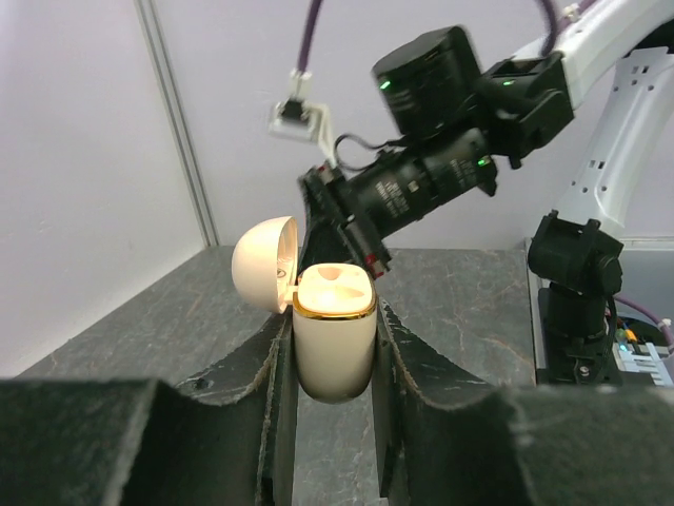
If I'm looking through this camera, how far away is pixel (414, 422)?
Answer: approximately 58 millimeters
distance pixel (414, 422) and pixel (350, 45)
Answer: approximately 789 millimeters
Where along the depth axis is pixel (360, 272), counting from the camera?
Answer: approximately 125 millimeters
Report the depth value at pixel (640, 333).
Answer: approximately 501 millimeters
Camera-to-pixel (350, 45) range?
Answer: approximately 738 millimeters
